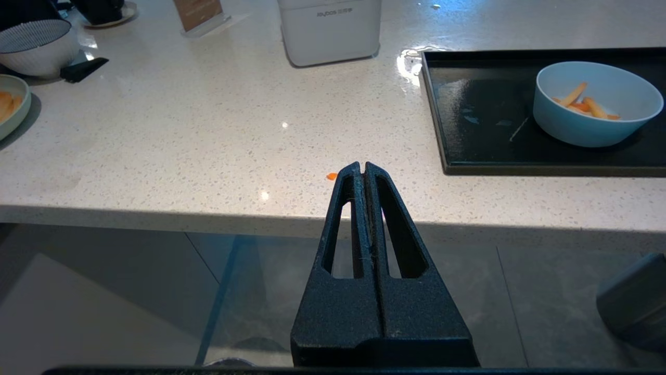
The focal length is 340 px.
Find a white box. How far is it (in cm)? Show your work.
Location: (329, 26)
Edges: (282, 33), (379, 33)
Size in pixels = 379 - 282 = 97 px
Real size ≈ 14.2 cm
Depth = focal length · real size / size in pixels = 340 · 14.2 / 97 = 49.8 cm
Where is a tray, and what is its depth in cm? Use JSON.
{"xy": [493, 141], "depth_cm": 39.6}
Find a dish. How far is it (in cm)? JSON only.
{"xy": [618, 89], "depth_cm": 40.5}
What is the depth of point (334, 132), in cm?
41.7
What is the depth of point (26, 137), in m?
0.440
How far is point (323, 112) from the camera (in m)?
0.445
